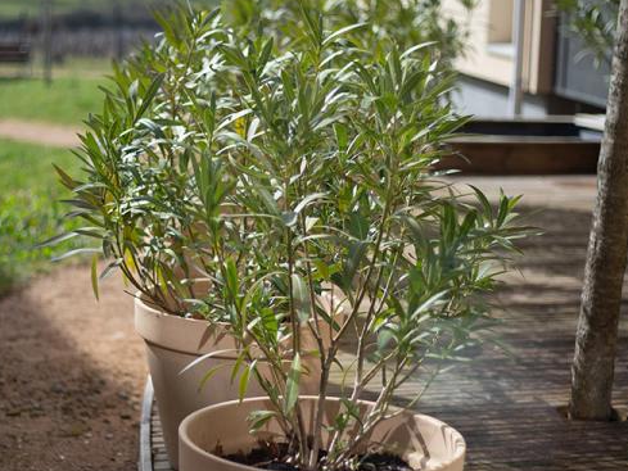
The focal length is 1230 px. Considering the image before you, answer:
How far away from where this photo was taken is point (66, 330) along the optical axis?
6.19 meters

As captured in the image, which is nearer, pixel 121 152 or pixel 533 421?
pixel 121 152

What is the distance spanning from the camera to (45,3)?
20393 mm

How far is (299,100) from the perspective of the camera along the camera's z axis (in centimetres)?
229

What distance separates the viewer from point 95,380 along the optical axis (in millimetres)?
5421

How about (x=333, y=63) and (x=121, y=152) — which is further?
(x=333, y=63)

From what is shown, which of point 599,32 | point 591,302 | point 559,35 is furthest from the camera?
point 559,35

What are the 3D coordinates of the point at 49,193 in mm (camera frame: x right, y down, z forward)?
(-2066, -331, 9543)

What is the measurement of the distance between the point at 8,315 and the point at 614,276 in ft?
12.4

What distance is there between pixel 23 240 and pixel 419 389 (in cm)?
483

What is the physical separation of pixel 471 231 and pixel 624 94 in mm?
1220

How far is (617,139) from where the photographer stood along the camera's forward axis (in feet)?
11.0

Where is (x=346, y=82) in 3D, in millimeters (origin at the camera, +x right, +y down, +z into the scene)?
(67, -320, 2578)

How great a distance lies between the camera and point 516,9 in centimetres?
999

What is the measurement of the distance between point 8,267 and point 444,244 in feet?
17.8

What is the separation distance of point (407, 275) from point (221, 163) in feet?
1.52

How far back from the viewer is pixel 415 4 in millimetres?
8409

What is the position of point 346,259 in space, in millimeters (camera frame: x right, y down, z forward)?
(60, 45, 2290)

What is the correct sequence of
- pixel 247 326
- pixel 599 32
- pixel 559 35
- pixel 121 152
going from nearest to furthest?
pixel 247 326 → pixel 121 152 → pixel 599 32 → pixel 559 35

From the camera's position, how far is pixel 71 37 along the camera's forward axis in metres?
21.7

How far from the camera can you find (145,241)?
3.14 m

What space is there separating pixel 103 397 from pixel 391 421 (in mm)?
2978

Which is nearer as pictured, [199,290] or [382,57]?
[382,57]
